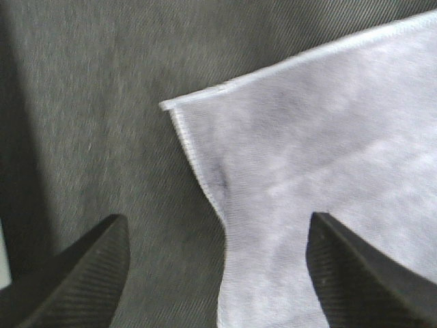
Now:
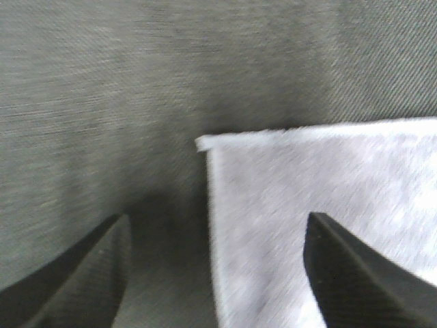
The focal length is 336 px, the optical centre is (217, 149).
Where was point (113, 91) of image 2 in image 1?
[121, 61]
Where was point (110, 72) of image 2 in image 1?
[117, 49]
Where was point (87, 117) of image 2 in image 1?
[106, 82]
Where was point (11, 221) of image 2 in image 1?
[70, 157]
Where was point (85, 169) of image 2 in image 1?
[110, 116]
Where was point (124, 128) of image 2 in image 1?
[132, 84]
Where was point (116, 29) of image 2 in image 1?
[116, 19]
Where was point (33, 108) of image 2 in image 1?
[71, 83]
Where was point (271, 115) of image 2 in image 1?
[231, 56]
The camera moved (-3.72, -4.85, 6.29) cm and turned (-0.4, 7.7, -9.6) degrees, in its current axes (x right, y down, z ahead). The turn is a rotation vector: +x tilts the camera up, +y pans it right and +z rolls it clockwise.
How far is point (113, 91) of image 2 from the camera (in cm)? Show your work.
Same point in image 1: (121, 61)
Lens distortion: small
Without the rotation = (121, 61) rotated by (0.4, -7.7, 9.6) degrees = (87, 35)
Disparity in y = 35 - 91 = -56 px
Pixels from centre = 35 - 149 = -114 px
Depth = (focal length * move down - pixels from centre * move ahead) / disparity = (336 * (-4.85) - (-114) * 6.29) / (-56) = (-1629.6 - (-717.06)) / (-56) = -912.54 / (-56) = 16.3 cm
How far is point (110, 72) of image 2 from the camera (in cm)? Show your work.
Same point in image 1: (117, 49)
Lens distortion: small
Without the rotation = (117, 49) rotated by (0.4, -7.7, 9.6) degrees = (85, 22)
Disparity in y = 22 - 72 = -50 px
Pixels from centre = 22 - 149 = -127 px
Depth = (focal length * move down - pixels from centre * move ahead) / disparity = (336 * (-4.85) - (-127) * 6.29) / (-50) = (-1629.6 - (-798.83)) / (-50) = -830.77 / (-50) = 16.6 cm
